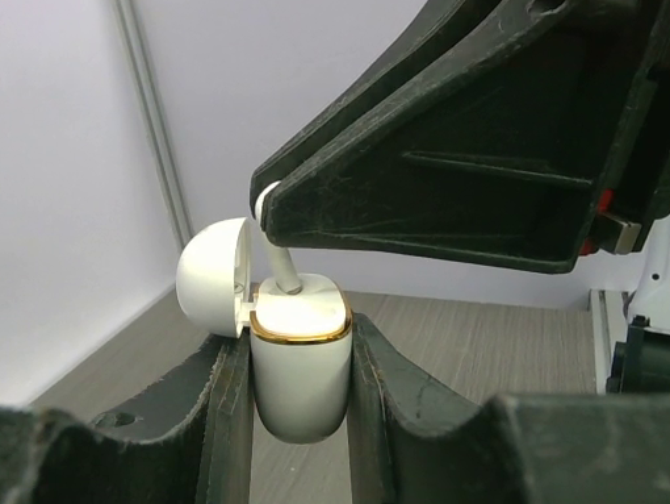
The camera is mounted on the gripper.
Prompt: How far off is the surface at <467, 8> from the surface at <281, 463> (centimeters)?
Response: About 50.8 centimeters

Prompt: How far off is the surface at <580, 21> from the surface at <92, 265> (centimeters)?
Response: About 85.2 centimeters

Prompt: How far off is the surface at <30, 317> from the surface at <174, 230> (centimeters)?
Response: About 33.3 centimeters

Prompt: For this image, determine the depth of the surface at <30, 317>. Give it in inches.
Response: About 28.9 inches

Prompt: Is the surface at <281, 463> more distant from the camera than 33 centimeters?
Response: Yes

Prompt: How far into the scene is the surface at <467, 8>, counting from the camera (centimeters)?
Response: About 14.3 centimeters

